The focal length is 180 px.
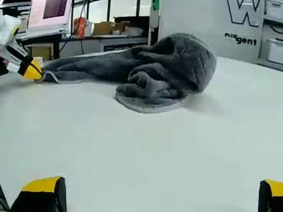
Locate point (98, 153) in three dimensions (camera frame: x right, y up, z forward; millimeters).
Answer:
(-48, -52, 187)

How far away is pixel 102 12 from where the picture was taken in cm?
427.3

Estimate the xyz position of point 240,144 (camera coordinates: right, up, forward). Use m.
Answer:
(0.126, -0.052, 0.198)

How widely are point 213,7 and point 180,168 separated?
2708 millimetres

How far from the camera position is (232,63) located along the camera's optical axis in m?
0.840

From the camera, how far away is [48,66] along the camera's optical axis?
43.8cm

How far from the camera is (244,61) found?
218.1 centimetres

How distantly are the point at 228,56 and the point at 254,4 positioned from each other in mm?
923

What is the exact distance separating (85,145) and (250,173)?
0.186 meters

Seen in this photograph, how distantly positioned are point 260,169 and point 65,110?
0.957 ft

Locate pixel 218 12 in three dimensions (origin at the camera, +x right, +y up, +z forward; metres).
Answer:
(1.098, 1.393, 2.153)

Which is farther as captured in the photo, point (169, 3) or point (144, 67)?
point (169, 3)

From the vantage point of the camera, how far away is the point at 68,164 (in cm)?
16.5

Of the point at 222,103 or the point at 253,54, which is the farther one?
the point at 253,54

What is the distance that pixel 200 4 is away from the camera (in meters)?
2.244

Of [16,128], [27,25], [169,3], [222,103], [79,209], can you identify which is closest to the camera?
[79,209]

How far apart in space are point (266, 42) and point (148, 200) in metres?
2.388

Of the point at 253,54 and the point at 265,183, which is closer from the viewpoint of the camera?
the point at 265,183

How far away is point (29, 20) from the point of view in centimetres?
72.0

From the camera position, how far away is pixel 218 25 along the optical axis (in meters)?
2.229

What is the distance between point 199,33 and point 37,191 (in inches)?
108.89

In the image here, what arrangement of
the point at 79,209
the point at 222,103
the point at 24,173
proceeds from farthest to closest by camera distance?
1. the point at 222,103
2. the point at 24,173
3. the point at 79,209

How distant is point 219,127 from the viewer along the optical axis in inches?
9.37
